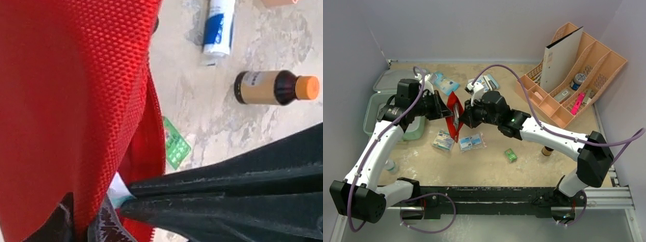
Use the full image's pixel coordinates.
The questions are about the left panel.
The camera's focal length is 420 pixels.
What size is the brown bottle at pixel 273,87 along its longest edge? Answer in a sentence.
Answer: Based on the photo, the length of the brown bottle at pixel 273,87 is estimated at 106 mm.
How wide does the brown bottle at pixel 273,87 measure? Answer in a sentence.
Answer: Width-wise, the brown bottle at pixel 273,87 comes in at 43 mm.
